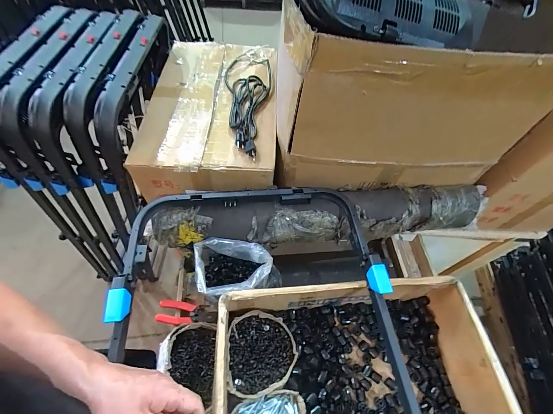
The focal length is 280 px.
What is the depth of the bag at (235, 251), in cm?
66.5
